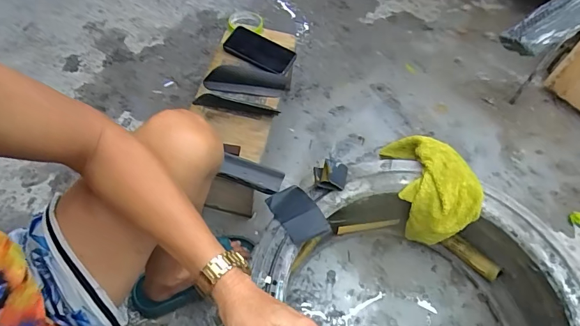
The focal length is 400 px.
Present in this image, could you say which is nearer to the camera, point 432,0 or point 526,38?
point 526,38

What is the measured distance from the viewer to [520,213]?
734 millimetres

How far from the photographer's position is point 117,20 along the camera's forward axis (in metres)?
1.198

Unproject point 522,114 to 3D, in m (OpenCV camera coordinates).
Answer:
(0.669, -0.141, 1.167)

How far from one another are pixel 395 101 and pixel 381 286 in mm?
527

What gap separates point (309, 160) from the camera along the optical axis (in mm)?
1014

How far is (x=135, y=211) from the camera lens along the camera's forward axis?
0.403m

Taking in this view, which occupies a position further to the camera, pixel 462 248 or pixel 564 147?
pixel 564 147

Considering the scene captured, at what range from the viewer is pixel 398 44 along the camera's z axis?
126.3cm

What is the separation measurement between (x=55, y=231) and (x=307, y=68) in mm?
865

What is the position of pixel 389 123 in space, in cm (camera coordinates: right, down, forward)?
(27.3, -10.7, 110.5)

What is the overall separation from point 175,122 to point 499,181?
86.9cm

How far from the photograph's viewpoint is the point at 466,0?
1.396 metres

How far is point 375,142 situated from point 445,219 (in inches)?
15.94

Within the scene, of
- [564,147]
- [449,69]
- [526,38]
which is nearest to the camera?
[526,38]

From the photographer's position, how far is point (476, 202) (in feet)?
2.377

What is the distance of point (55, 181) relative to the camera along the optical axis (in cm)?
92.6

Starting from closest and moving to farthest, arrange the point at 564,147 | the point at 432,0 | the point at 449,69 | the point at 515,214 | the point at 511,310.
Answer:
the point at 515,214
the point at 511,310
the point at 564,147
the point at 449,69
the point at 432,0

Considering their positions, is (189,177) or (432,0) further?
(432,0)

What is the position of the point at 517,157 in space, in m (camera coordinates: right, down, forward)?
(0.604, -0.014, 1.074)

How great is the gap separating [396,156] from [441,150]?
4.22 inches

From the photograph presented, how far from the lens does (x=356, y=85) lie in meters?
1.144

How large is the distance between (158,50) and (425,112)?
2.570 feet
